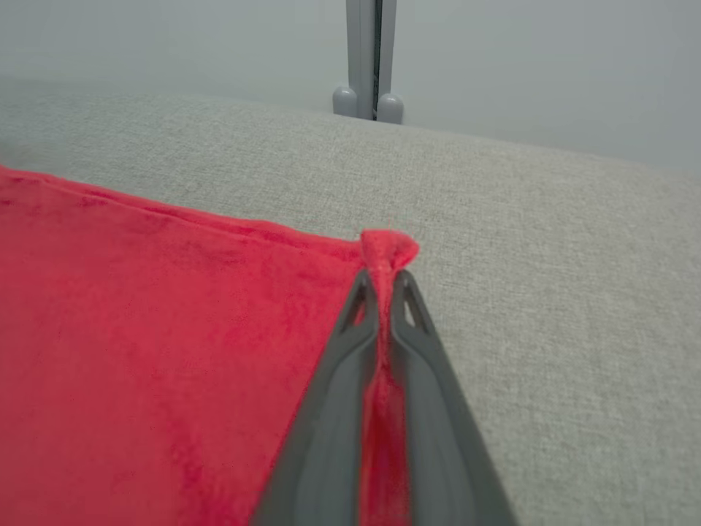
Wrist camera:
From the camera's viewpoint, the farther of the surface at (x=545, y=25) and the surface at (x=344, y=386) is the surface at (x=545, y=25).
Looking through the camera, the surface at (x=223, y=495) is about 11 centimeters away.
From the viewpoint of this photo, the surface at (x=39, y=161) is 23 centimeters away.
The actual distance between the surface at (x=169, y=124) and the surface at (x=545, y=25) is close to 42 centimeters.
